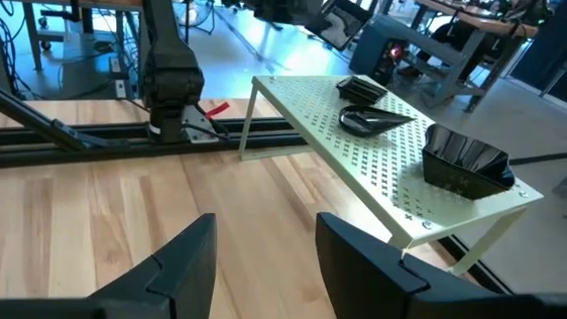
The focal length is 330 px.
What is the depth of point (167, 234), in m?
0.422
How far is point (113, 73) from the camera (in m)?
2.281
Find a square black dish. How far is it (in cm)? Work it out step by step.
Pixel: (467, 180)
Edges: (423, 149), (512, 185)
Apparent span = sqrt((512 - 423)^2 + (185 - 149)^2) = 96 px
Actual span ≈ 8.8 cm
Distance = focal length * actual span / apparent span = 330 * 8.8 / 96 = 30.3 cm
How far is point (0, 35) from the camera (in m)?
1.248
